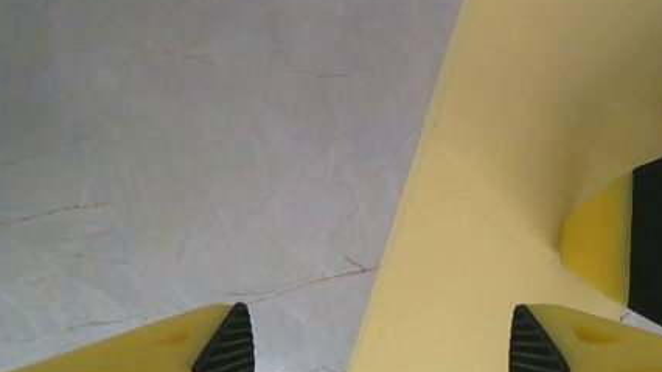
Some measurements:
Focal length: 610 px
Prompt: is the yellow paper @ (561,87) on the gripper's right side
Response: Yes.

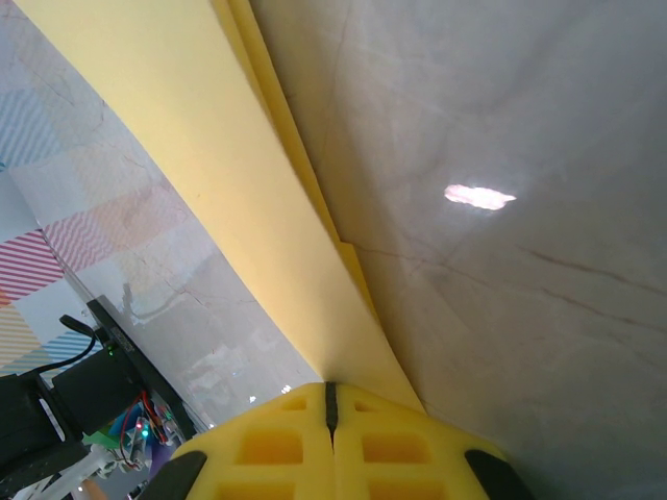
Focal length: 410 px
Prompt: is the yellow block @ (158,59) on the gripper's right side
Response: No.

